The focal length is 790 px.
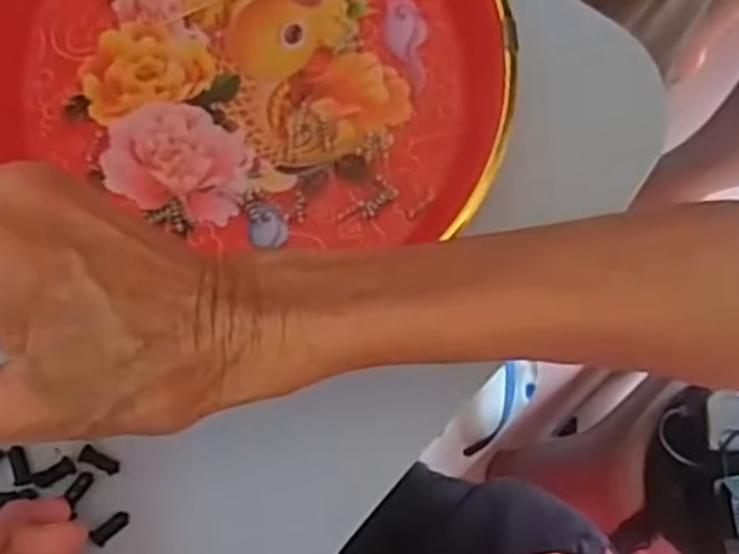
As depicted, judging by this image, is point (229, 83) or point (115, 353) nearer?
point (115, 353)

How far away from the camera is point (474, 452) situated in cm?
103.1

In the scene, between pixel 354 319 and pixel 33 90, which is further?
pixel 33 90

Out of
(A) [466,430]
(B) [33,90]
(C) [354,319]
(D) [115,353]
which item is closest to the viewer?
(D) [115,353]

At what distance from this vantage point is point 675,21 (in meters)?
0.590

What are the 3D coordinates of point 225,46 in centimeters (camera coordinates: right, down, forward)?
(-6.4, -9.9, 36.5)

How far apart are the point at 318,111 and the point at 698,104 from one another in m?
0.927

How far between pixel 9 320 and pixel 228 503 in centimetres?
15.9

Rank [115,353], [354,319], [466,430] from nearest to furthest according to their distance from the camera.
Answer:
[115,353]
[354,319]
[466,430]

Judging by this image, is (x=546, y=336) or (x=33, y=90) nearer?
(x=546, y=336)

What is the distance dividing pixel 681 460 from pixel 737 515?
0.210ft

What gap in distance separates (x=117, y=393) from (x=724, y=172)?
2.771ft

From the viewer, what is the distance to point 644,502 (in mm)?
741

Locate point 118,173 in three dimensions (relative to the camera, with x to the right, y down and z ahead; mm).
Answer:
(-109, -43, 347)

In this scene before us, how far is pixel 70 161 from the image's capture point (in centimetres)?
34.6

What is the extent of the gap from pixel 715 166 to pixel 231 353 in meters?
0.820

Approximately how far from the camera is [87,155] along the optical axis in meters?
0.347

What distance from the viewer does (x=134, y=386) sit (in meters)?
0.215

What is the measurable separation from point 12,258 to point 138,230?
41 millimetres

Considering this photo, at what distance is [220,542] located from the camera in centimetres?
32.3

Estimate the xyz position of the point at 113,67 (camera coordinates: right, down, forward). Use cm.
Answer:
(-11.3, -9.0, 36.1)

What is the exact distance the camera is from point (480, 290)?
250 mm

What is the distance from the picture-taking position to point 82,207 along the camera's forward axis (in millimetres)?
218
